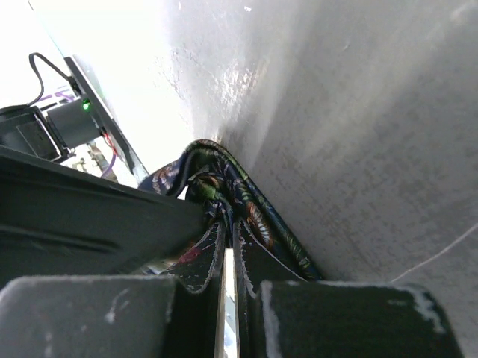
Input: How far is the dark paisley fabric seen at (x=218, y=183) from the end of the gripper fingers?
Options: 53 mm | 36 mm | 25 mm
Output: 25 mm
